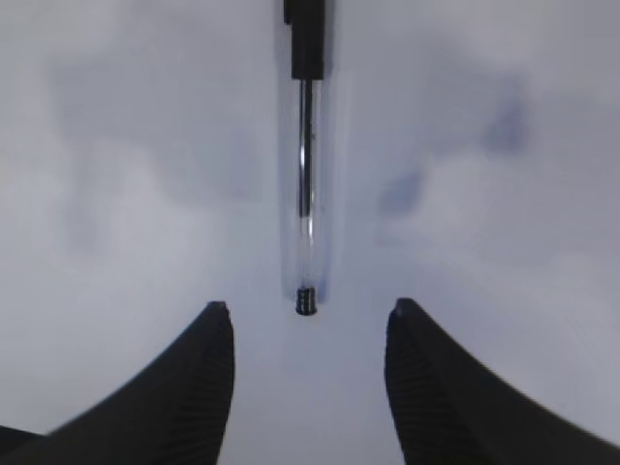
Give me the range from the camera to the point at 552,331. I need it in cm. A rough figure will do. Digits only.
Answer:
18
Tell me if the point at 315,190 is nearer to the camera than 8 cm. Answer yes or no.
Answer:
no
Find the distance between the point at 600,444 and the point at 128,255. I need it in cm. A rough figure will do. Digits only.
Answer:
17
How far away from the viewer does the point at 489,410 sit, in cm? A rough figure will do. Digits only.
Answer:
7
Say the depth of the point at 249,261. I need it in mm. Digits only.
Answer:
184
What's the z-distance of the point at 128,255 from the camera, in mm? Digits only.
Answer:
188
